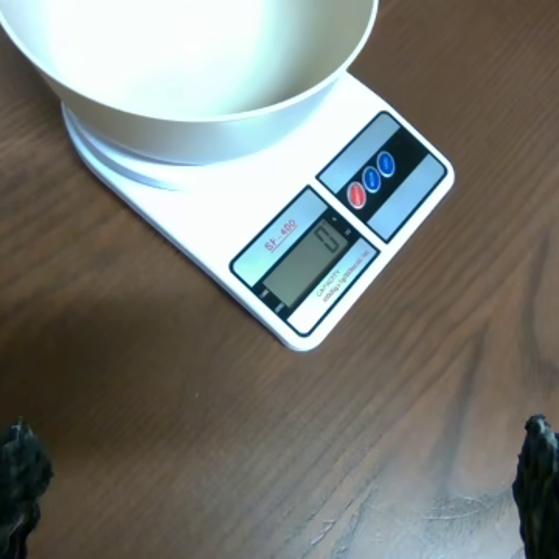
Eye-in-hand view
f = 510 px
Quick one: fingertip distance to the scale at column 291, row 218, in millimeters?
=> 190 millimeters
